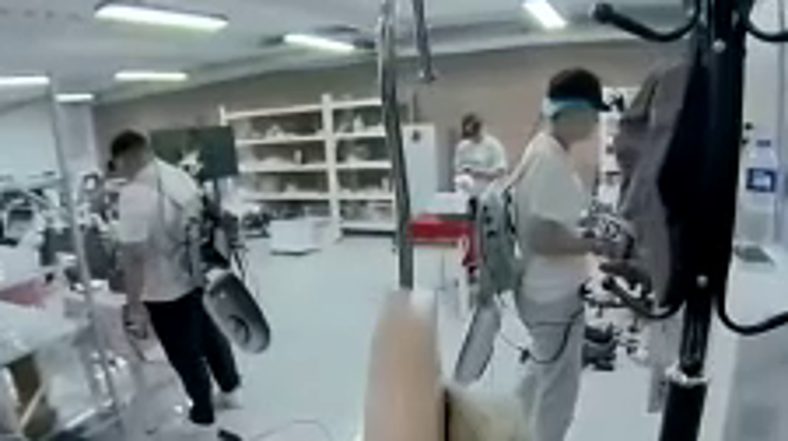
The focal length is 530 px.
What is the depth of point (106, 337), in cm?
260.9
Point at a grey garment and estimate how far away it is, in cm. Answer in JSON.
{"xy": [555, 320], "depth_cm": 189.2}
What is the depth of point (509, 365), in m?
3.346
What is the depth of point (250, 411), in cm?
290.0
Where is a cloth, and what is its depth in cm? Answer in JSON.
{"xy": [548, 190], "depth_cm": 178.8}
